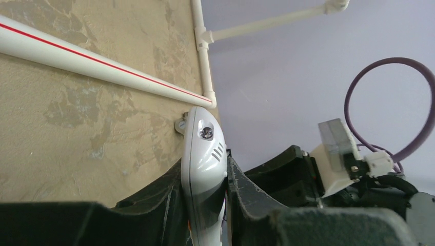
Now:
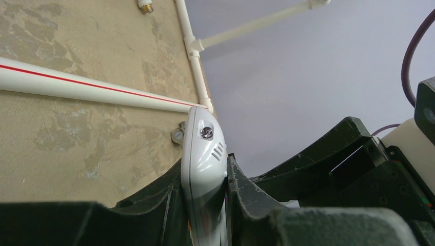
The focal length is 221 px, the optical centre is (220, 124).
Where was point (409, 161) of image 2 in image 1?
moved
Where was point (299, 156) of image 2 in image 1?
moved
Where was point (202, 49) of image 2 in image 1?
[212, 41]
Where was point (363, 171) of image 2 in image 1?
moved
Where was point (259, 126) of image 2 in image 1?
[259, 125]
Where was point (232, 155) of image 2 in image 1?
[229, 151]
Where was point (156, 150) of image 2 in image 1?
[159, 137]
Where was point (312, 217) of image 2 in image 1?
on the gripper
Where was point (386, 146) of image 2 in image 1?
moved
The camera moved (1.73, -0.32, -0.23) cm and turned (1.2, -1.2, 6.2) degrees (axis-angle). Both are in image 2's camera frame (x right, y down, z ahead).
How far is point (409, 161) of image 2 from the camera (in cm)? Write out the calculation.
In image 1: it moved, so can't triangulate
Estimated depth ≈ 14.0 cm
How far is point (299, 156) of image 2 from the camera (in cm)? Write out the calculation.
In image 1: it moved, so can't triangulate
Estimated depth ≈ 17.9 cm
